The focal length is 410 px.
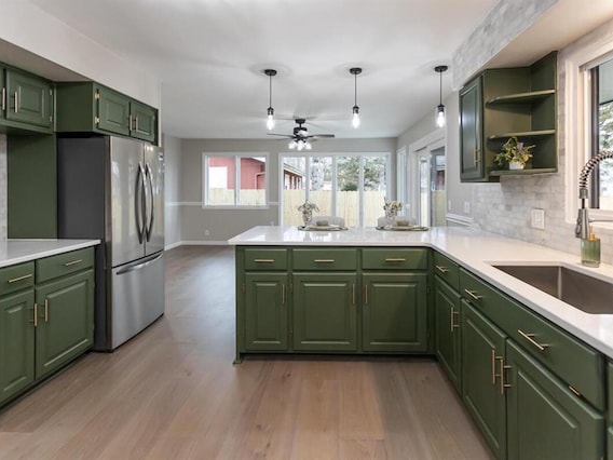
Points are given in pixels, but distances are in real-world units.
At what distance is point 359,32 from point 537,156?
158 cm

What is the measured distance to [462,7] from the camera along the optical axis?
2748mm

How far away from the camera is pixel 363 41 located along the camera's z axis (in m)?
3.36

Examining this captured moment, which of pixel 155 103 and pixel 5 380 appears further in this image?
pixel 155 103

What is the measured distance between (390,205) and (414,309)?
1301mm

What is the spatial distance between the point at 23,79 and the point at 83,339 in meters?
1.86

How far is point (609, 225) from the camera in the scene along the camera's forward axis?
2.05 metres

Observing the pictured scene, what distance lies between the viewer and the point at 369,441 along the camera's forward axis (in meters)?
2.02

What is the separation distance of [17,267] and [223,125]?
5755 mm

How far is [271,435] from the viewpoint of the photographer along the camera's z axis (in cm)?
208

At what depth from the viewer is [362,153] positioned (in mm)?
9365

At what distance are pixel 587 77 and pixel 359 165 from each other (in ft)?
23.5

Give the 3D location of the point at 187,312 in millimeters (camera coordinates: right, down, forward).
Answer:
(-1227, 850, 4283)

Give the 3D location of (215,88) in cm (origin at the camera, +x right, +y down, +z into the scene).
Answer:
(-107, -166, 486)

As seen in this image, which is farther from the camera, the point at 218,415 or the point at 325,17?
the point at 325,17

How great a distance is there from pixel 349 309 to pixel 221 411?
1093mm

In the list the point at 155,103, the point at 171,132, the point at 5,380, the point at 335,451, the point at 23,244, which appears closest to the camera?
the point at 335,451

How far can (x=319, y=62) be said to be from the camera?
3.90m

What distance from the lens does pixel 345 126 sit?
773 cm

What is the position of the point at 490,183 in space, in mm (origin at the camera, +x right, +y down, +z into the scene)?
(1492, -381, 3351)

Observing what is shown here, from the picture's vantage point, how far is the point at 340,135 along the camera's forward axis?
8.78 meters

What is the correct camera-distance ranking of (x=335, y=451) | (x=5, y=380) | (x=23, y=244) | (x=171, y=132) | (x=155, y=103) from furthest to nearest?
1. (x=171, y=132)
2. (x=155, y=103)
3. (x=23, y=244)
4. (x=5, y=380)
5. (x=335, y=451)

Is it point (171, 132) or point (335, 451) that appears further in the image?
point (171, 132)
